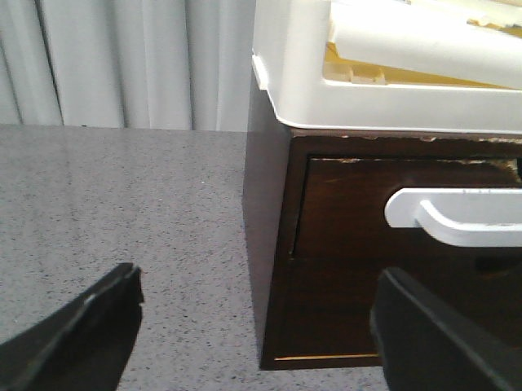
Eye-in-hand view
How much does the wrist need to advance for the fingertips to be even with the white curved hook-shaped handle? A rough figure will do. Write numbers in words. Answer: Fourteen centimetres.
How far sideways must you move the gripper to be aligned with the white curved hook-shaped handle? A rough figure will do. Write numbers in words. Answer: Fourteen centimetres to the right.
